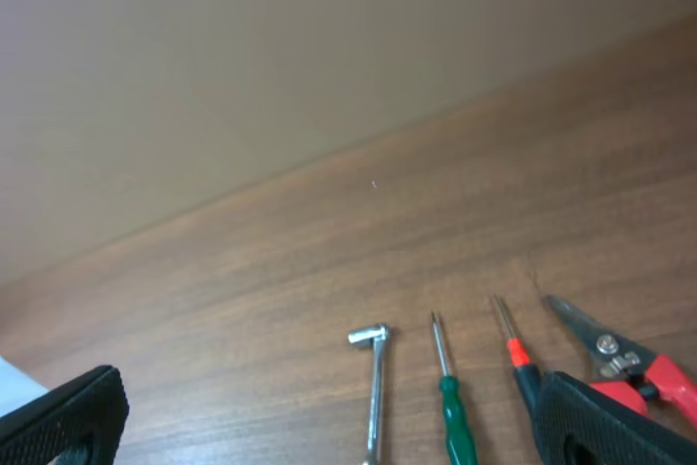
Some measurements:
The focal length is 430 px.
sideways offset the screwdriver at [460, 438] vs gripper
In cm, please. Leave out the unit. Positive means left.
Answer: -8.4
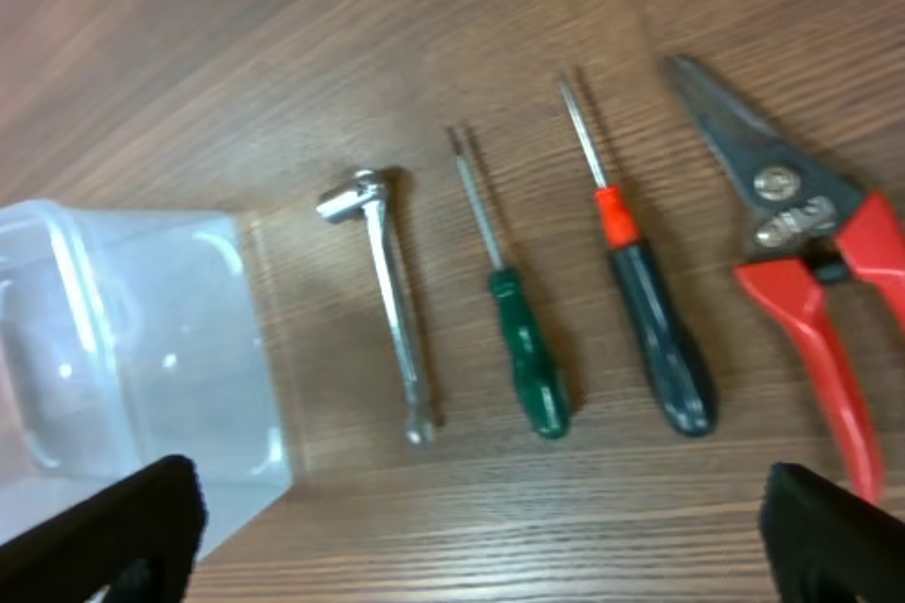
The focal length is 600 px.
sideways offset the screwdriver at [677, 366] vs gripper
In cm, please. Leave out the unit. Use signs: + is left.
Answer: -7.0
